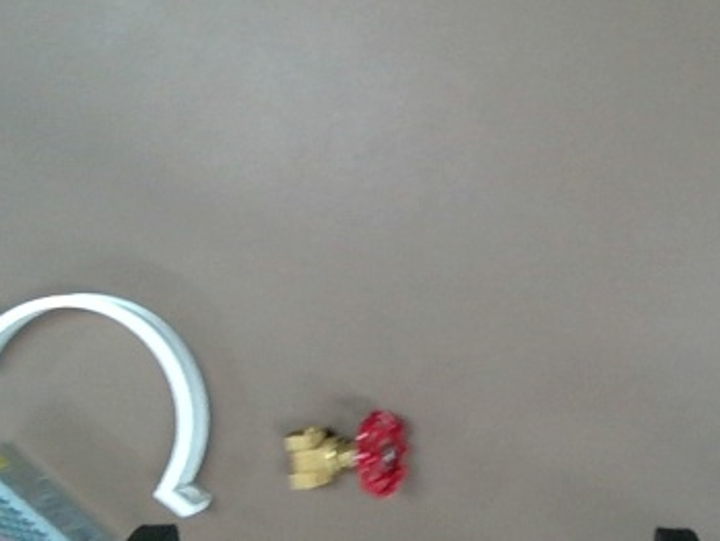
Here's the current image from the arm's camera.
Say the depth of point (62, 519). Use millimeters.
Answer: About 543 mm.
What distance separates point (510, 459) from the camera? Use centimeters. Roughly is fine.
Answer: About 50 cm.
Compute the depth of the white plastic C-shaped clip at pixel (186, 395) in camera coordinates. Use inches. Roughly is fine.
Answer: About 21 in.
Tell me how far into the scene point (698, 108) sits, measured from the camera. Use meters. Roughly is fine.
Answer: About 0.47 m.
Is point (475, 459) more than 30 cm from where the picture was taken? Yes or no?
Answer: Yes.
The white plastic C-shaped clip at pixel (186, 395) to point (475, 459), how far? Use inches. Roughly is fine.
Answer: About 7 in.
